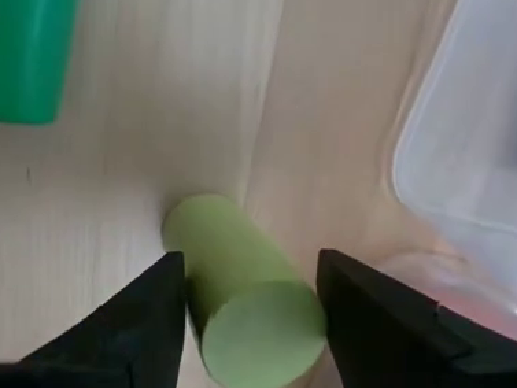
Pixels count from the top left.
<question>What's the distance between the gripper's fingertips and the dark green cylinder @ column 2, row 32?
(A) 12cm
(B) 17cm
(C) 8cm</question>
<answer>C</answer>
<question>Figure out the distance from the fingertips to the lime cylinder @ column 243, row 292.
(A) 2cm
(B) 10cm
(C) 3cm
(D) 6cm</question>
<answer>A</answer>
